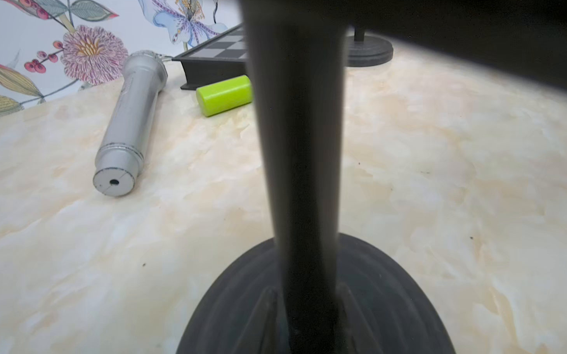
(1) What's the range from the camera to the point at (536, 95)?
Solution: around 10.6 inches
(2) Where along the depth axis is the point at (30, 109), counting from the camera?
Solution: around 14.9 inches
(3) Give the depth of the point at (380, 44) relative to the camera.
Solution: around 15.7 inches
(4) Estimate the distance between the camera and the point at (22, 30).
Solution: around 14.1 inches
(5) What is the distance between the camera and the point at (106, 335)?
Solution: around 5.6 inches
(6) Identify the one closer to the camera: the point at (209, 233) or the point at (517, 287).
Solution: the point at (517, 287)
